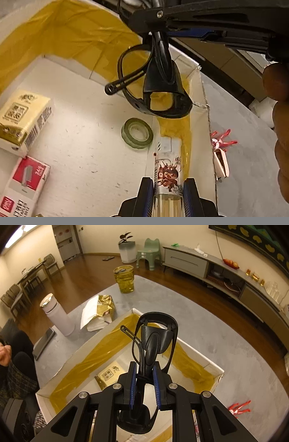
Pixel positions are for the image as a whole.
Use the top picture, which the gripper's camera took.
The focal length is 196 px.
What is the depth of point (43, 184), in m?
0.16
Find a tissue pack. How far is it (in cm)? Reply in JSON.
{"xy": [19, 120], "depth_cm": 15.9}
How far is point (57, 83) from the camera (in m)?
0.25
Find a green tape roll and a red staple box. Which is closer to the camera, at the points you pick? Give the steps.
Green tape roll: pixel (136, 133), depth ≈ 28.7 cm
Red staple box: pixel (22, 196), depth ≈ 14.3 cm
Compare the depths: 14.3 < 28.7
Answer: red staple box
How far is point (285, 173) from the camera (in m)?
0.10
